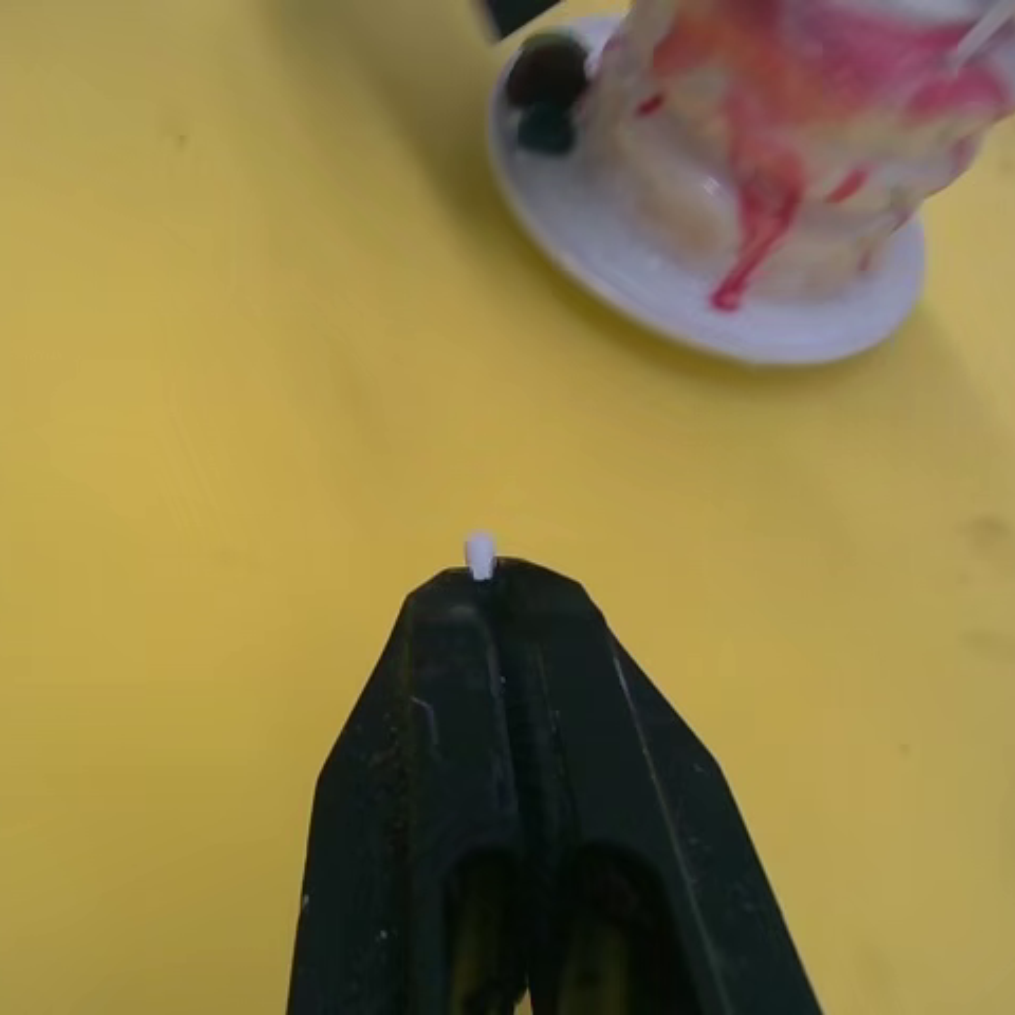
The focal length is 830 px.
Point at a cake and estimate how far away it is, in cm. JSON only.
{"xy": [770, 136], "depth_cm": 16.6}
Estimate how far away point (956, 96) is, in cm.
15.8
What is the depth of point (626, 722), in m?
0.067
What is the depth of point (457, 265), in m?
0.193
